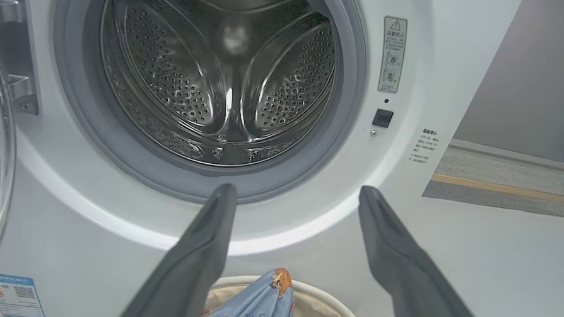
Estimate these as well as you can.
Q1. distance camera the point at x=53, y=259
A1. Roughly 45.2 cm.

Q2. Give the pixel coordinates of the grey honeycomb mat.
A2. This image doesn't seem to have a grey honeycomb mat in it.

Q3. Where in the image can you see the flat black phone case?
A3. The camera can't see the flat black phone case from here.

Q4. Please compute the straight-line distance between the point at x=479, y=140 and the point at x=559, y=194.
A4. Roughly 39.6 cm.

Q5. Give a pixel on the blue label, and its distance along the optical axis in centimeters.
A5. x=17, y=295, 49.6 cm

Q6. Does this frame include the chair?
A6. No.

